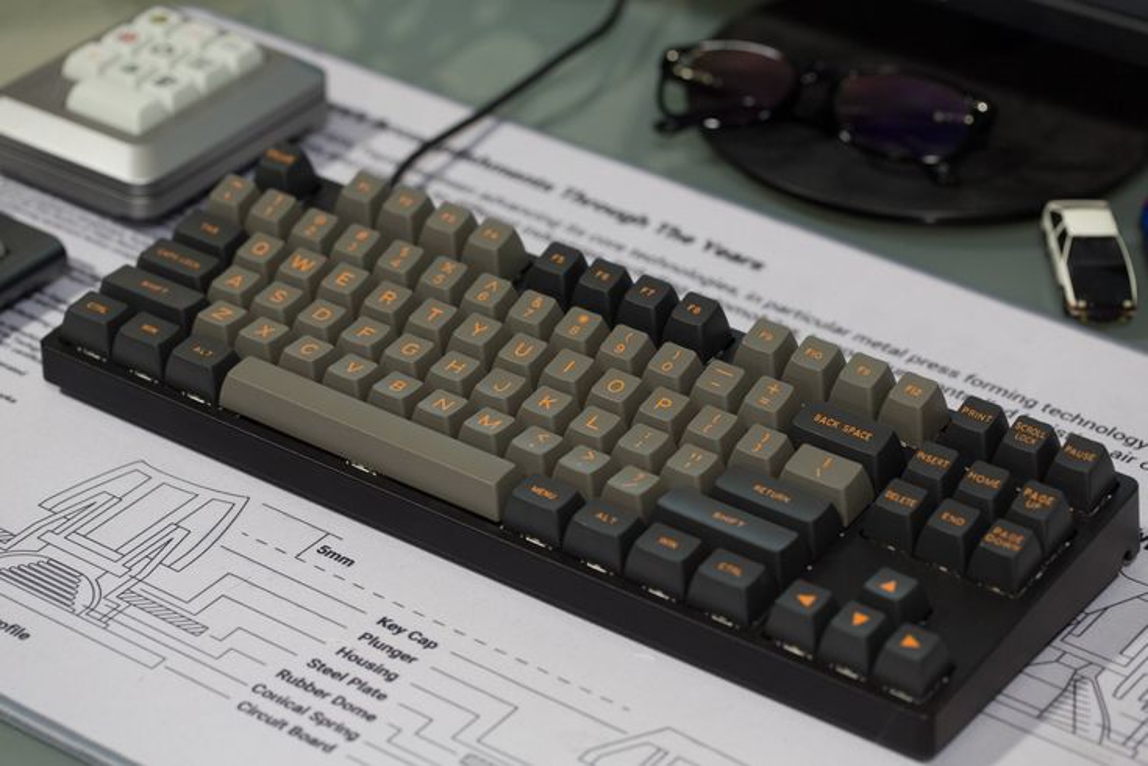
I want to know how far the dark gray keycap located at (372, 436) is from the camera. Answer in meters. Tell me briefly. Roughly 0.978m.
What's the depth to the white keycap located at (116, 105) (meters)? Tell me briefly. 1.125m.
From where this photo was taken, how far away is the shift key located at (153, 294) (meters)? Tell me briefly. Maybe 1.032m.
